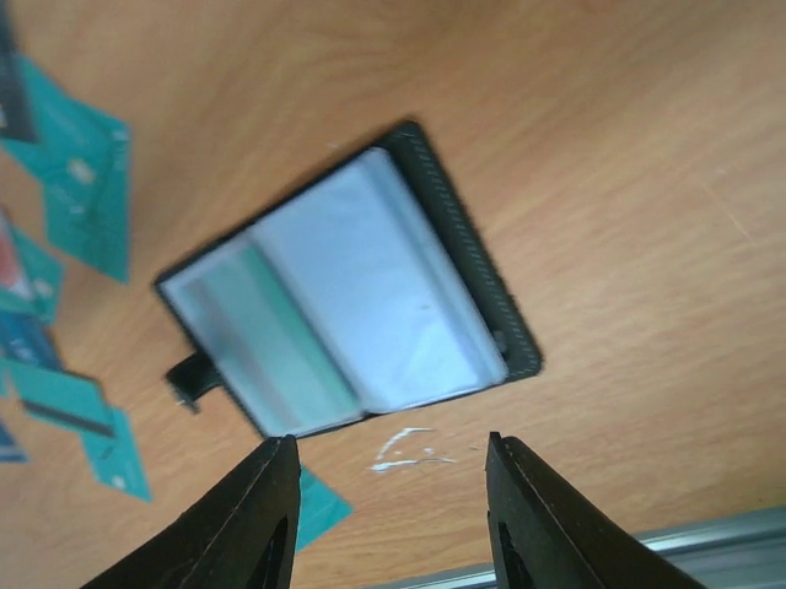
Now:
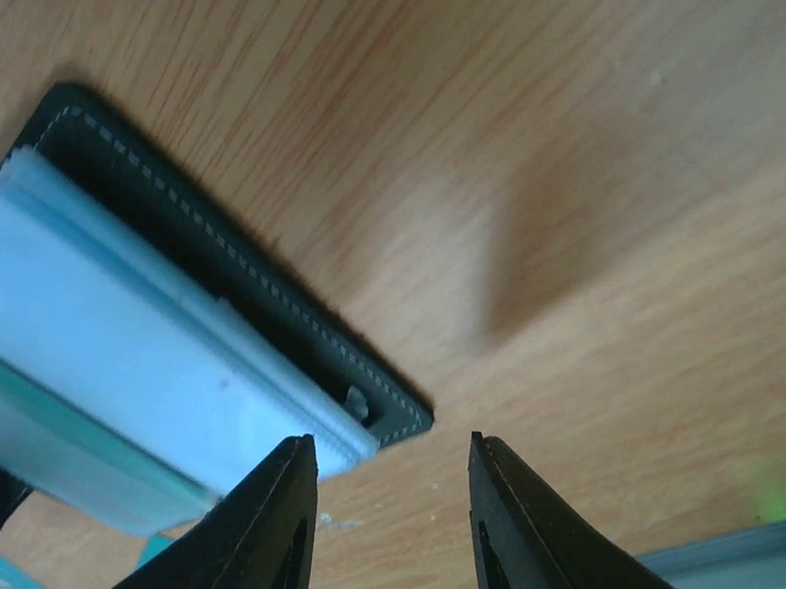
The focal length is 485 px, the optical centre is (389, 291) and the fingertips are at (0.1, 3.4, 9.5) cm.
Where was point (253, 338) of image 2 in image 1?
[458, 281]
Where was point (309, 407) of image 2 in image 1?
[472, 335]
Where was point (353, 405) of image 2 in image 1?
[498, 342]
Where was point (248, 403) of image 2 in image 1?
[434, 324]
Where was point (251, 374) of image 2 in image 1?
[444, 305]
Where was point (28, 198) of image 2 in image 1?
[369, 173]
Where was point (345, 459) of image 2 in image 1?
[481, 380]
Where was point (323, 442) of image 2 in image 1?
[470, 364]
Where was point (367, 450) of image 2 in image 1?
[499, 376]
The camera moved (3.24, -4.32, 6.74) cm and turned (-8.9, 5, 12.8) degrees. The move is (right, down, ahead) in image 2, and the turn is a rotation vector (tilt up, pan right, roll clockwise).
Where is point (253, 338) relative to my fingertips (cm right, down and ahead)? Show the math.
In image 1: (458, 281)
Lens distortion: small
Corrected for the turn = (458, 281) rotated by (8.9, -5, -12.8) degrees = (404, 195)
Parallax in x = 404 - 253 = 151 px
Pixels from centre = 404 - 389 = 15 px
Depth = (focal length * move right - pixels from centre * move ahead) / parallax = (485 * 3.24 - 15 * 6.74) / 151 = (1571.4 - 101.1) / 151 = 1470.3 / 151 = 9.7 cm
Right of the camera = (x - centre x) * depth / focal length = (253 - 389) * 9.7 / 485 = -2.7 cm
Down from the camera = (y - centre y) * depth / focal length = (338 - 291) * 9.7 / 485 = 0.9 cm
From the fingertips = (right, down, depth) - fingertips = (-2.7, 0.9, 9.7) - (0.1, 3.4, 9.5) = (-2.8, -2.5, 0.2) cm
Would the fingertips close on that exact spot? no
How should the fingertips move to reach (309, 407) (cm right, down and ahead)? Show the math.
In image 1: (472, 335)
Lens distortion: small
Corrected for the turn = (472, 335) rotated by (8.9, -5, -12.8) degrees = (428, 245)
Parallax in y = 245 - 407 = -162 px
Pixels from centre = 245 - 291 = -46 px
Depth = (focal length * move down - pixels from centre * move ahead) / parallax = (485 * (-4.32) - (-46) * 6.74) / (-162) = (-2095.2 - (-310.04)) / (-162) = -1785.16 / (-162) = 11.0 cm
Right of the camera = (x - centre x) * depth / focal length = (309 - 389) * 11.0 / 485 = -1.8 cm
Down from the camera = (y - centre y) * depth / focal length = (407 - 291) * 11.0 / 485 = 2.6 cm
From the fingertips = (right, down, depth) - fingertips = (-1.8, 2.6, 11.0) - (0.1, 3.4, 9.5) = (-1.9, -0.8, 1.5) cm
Would the fingertips close on that exact spot? no
